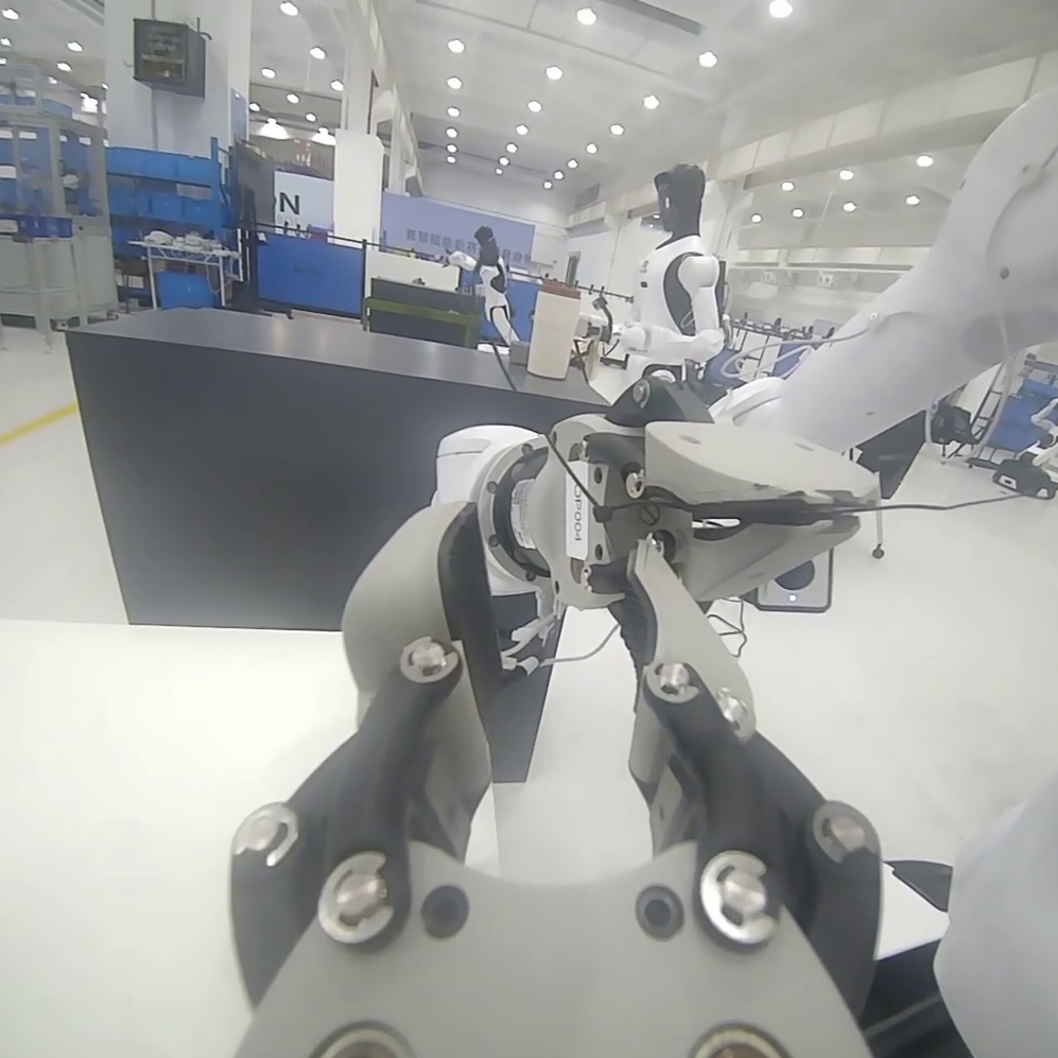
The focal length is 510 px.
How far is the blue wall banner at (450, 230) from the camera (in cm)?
604.7
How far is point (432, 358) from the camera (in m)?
0.89
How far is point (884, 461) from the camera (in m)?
2.91
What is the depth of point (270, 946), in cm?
6.1
